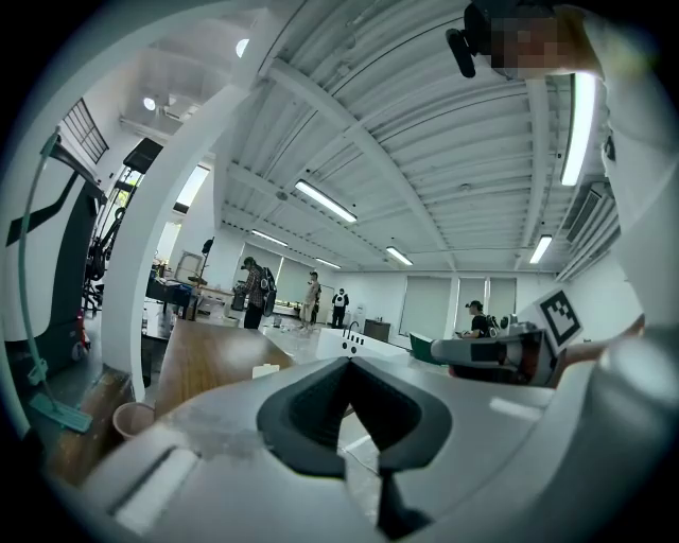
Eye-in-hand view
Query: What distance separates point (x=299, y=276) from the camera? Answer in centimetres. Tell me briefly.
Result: The estimated depth of point (x=299, y=276) from the camera is 530.1 centimetres.
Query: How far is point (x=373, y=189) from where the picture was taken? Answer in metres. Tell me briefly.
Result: Seen from the camera, point (x=373, y=189) lies at a depth of 2.331 metres.
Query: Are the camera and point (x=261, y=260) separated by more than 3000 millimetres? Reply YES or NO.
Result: YES.
